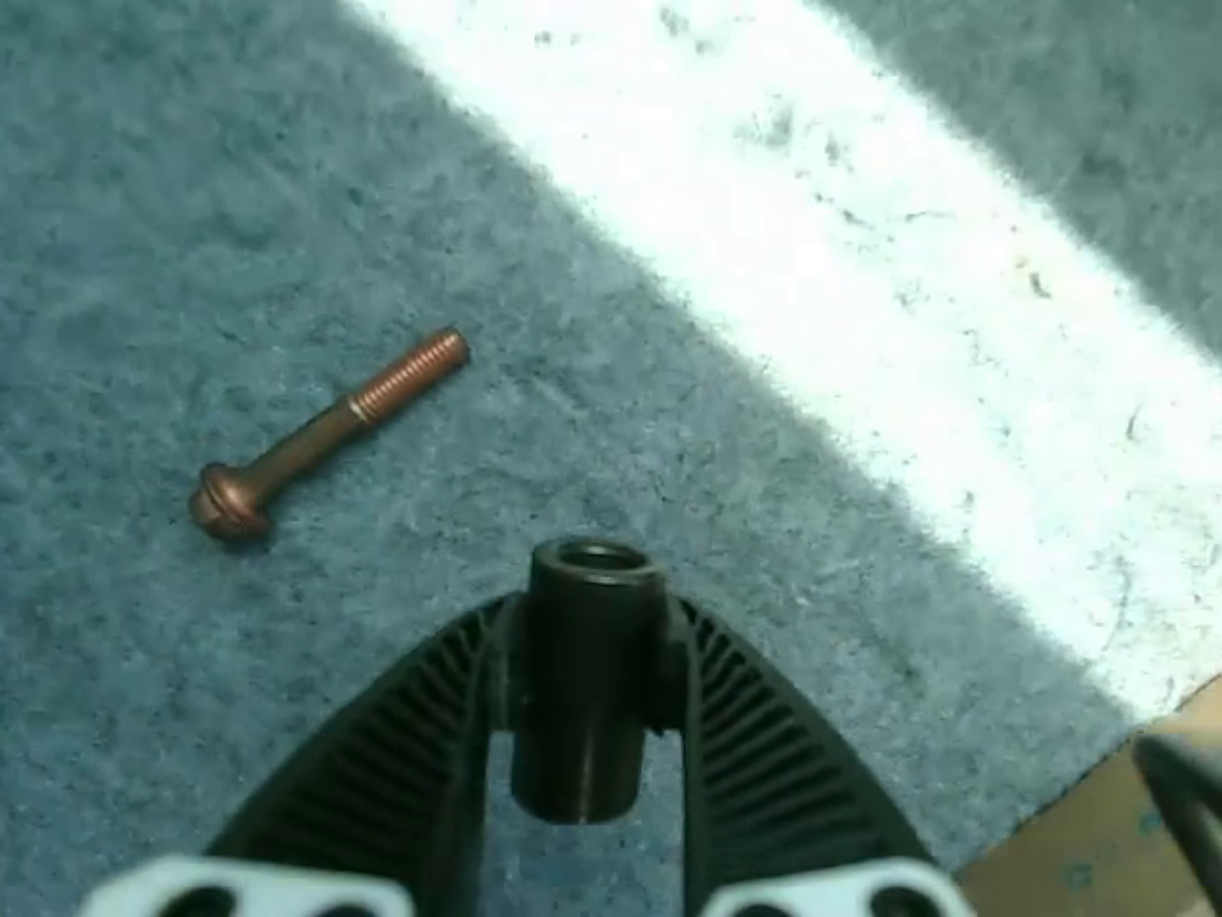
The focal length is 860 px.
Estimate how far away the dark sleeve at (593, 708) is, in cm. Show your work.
Real size ≈ 4.3 cm
Opposite edges: (587, 823), (602, 537)
Size in the image = √((602 − 587)² + (823 − 537)²) = 286 px
Distance = focal length × real size / size in the image = 860 × 4.3 / 286 = 12.9 cm
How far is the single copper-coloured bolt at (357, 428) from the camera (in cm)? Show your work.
Real size ≈ 7.0 cm
Opposite edges: (195, 523), (460, 368)
Size in the image = √((460 − 195)² + (523 − 368)²) = 307 px
Distance = focal length × real size / size in the image = 860 × 7.0 / 307 = 19.6 cm
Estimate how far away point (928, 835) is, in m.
0.232
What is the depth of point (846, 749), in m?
0.094
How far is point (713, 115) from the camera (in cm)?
19.9
